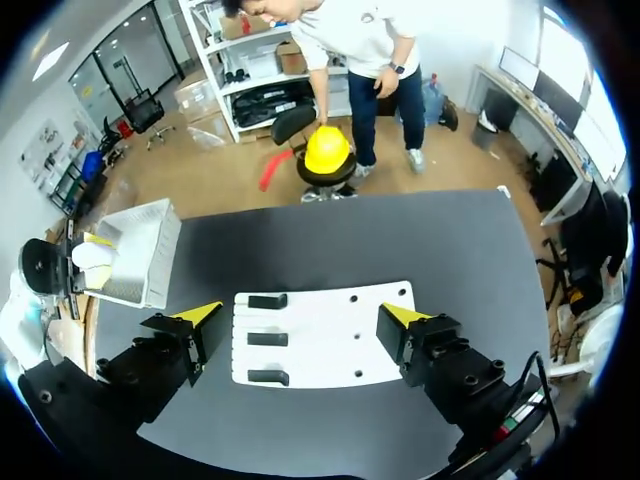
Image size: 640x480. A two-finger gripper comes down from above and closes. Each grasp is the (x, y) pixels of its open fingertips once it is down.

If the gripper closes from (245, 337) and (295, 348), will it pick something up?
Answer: Yes

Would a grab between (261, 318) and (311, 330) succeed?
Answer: No

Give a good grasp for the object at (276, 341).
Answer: [[270, 327], [270, 352]]

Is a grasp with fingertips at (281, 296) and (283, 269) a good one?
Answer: No

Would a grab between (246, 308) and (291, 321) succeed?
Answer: No

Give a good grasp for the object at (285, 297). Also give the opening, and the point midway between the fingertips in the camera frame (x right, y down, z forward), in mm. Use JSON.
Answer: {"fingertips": [[270, 292], [271, 316]], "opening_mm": 41, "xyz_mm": [-60, 114, 324]}

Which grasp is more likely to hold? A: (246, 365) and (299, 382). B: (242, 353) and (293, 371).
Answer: A

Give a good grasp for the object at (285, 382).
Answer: [[270, 387], [271, 363]]

